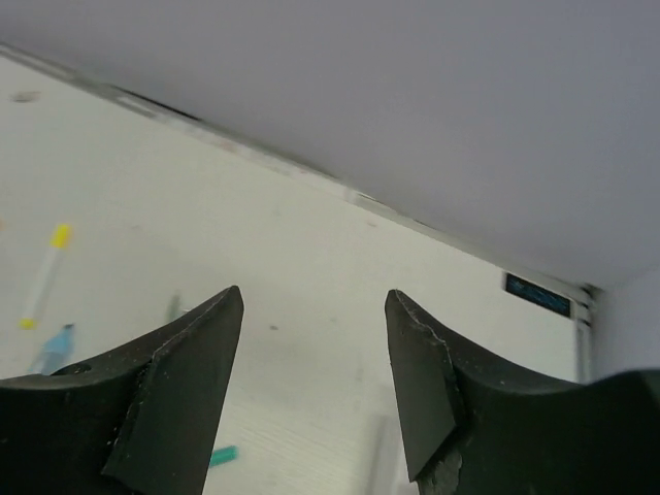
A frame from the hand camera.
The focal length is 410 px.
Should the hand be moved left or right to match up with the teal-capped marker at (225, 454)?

left

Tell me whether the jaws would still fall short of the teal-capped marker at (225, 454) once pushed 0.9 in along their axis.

no

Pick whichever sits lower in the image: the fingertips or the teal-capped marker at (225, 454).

the teal-capped marker at (225, 454)

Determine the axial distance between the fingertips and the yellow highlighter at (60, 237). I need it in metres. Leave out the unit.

0.220

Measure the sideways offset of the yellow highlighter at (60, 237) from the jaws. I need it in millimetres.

305 left

